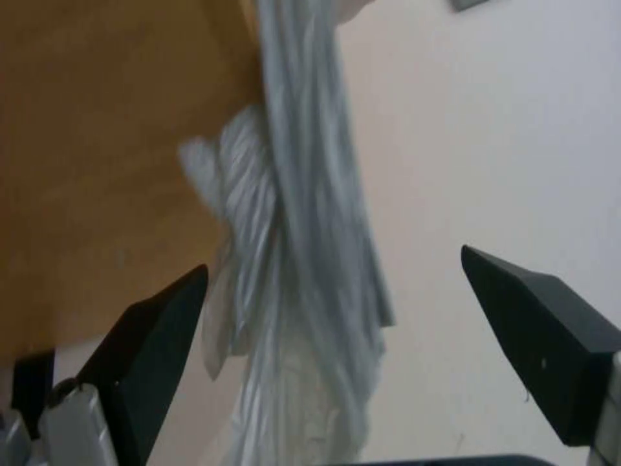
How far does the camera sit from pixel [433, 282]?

~35.3 cm

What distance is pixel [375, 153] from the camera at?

~40.1 cm

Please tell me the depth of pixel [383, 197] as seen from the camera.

~38.6 cm

